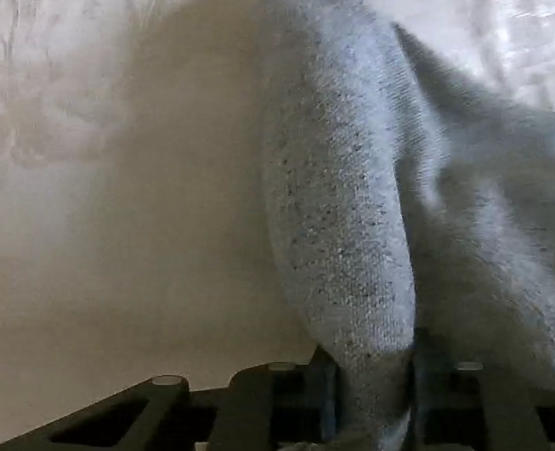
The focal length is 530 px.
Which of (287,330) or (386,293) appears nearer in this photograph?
(386,293)

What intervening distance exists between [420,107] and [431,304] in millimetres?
77

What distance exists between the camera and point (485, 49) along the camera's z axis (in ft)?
0.728

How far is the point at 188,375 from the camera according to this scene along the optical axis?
15.5 cm

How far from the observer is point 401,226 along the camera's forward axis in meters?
0.141

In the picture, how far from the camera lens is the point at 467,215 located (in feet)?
0.532

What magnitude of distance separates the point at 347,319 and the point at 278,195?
0.137 feet

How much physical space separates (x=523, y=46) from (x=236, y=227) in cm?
16.8

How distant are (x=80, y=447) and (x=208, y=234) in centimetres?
10.5

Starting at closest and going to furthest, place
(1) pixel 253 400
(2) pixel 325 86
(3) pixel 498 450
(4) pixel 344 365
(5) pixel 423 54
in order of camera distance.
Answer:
(3) pixel 498 450 < (1) pixel 253 400 < (4) pixel 344 365 < (2) pixel 325 86 < (5) pixel 423 54

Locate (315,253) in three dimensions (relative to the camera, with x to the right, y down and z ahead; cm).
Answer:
(1.0, 0.7, 13.4)

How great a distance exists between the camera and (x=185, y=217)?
175 millimetres

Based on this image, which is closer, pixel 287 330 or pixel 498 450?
pixel 498 450

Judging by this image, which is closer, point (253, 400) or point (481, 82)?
point (253, 400)

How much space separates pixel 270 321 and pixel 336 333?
0.043m

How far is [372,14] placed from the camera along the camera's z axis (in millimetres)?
183

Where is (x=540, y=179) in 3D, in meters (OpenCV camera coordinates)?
(0.095, -0.017, 0.175)

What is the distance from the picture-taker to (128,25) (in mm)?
205

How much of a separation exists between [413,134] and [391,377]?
9.2 cm

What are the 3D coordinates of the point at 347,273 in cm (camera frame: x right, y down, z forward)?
(1.7, 1.2, 12.8)

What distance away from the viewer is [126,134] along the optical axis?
0.186 meters

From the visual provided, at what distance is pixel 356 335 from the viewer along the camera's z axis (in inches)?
4.81

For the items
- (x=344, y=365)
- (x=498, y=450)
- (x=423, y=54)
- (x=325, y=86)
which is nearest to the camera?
(x=498, y=450)
